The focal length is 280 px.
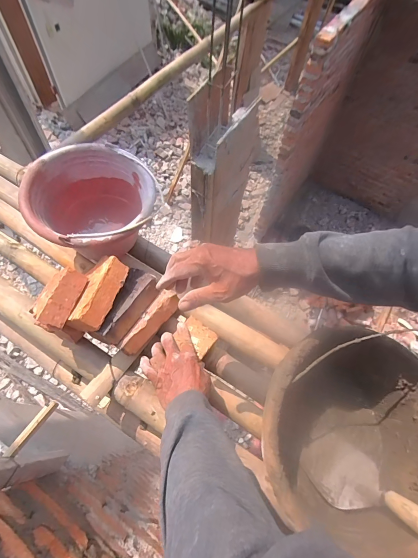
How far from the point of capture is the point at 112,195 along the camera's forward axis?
65.9 centimetres

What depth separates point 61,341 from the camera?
544 mm

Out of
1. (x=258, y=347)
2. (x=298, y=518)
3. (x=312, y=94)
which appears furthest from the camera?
(x=312, y=94)

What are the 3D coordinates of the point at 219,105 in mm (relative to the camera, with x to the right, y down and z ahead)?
(30, -503, 826)

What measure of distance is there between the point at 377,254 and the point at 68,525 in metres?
0.593

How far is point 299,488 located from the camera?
43.3 cm

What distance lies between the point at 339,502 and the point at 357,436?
0.370ft

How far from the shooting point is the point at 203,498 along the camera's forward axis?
0.243 m

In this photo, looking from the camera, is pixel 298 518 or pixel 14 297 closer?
pixel 298 518

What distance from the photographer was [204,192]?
3.248ft

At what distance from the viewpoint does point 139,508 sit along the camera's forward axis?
0.678 meters

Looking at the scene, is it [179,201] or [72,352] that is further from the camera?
[179,201]

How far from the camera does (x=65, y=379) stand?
608 mm

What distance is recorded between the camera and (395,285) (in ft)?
1.128

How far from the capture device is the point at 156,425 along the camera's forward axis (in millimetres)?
501

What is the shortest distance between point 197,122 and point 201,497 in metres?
0.914

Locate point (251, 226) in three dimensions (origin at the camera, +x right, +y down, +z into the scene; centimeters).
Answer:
(42.4, -51.8, 281.1)

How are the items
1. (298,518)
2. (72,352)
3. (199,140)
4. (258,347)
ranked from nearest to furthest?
(298,518), (72,352), (258,347), (199,140)

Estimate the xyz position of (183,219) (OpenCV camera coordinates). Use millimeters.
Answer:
(-243, -575, 2729)

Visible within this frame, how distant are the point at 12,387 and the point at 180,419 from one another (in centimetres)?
221.0

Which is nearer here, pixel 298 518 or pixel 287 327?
pixel 298 518

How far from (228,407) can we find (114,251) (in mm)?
420

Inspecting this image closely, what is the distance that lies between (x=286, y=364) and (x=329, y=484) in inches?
7.88
